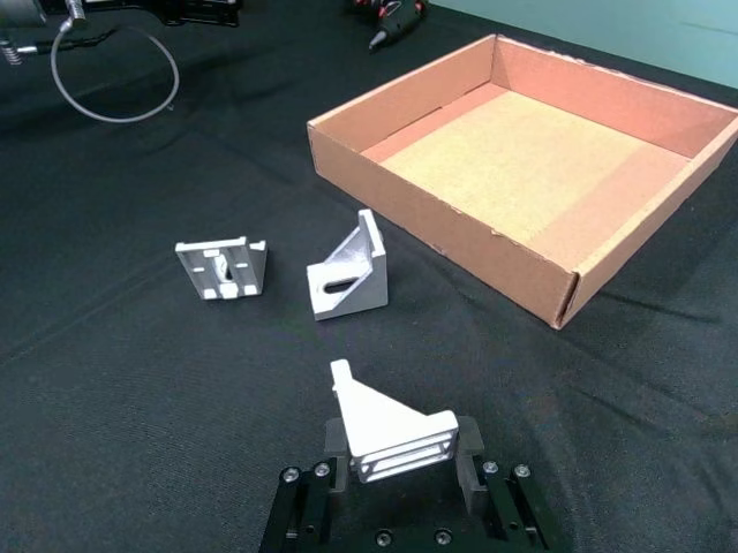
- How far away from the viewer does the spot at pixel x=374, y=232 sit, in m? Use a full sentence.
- The z-distance from the camera to the spot at pixel x=374, y=232 is 0.221m.
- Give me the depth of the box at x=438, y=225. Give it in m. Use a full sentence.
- The camera's distance to the box at x=438, y=225 comes out to 0.251m.
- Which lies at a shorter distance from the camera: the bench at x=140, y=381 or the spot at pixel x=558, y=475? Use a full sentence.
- Of the bench at x=140, y=381 and the spot at pixel x=558, y=475, the one in front from the camera's view is the spot at pixel x=558, y=475.
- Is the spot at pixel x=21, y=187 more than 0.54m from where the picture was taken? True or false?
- False
